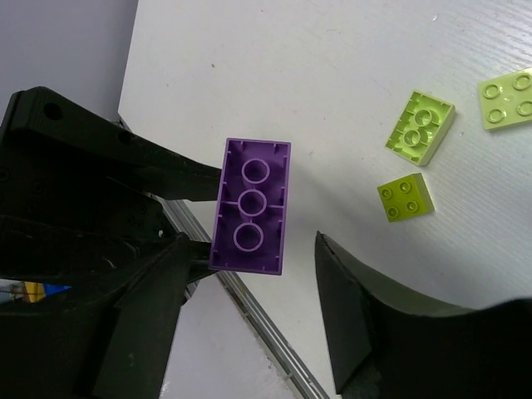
Suppose someone mistakenly exchanged the positions of the purple brick at x=248, y=236 and the lime green lego at x=427, y=116. Would the purple brick at x=248, y=236 end up on the right or left of the lime green lego at x=427, y=116 from this camera's view? -> Right.
If they were matching objects, which would take up more pixels in this wrist-camera shot, the purple brick at x=248, y=236 or the lime green lego at x=427, y=116? -> The purple brick.
After swapping the positions of the lime green lego at x=427, y=116 and the purple brick at x=248, y=236 in an editor, which side of the lime green lego at x=427, y=116 is the purple brick at x=248, y=236 on, right or left? -> Right.
Would lifting the lime brick at x=504, y=96 straight up in the picture leave it on the left side of the image? -> No.
